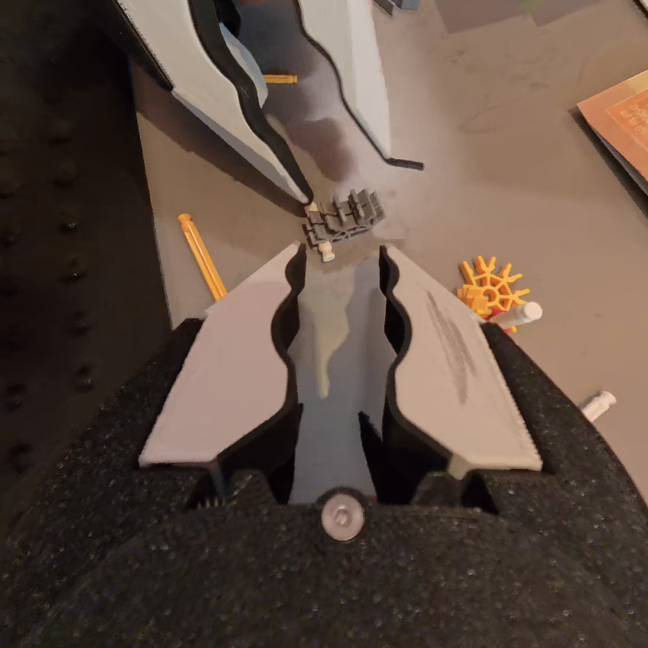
Q1. Point (591,155) is how far from the camera in m? Number only.
A1. 0.174

Q2. Point (591,155) to point (454,311), how far in m? Number only.
A2. 0.157

Q3. Looking at this photo, what's the depth of point (454,311) in m? Number only.
A3. 0.096

Q4. how far away is point (532,111) from point (521,86)
(in m) Number only.
A4. 0.017

Q5. Depth to point (532,111), please. (in m) Number only.
A5. 0.179

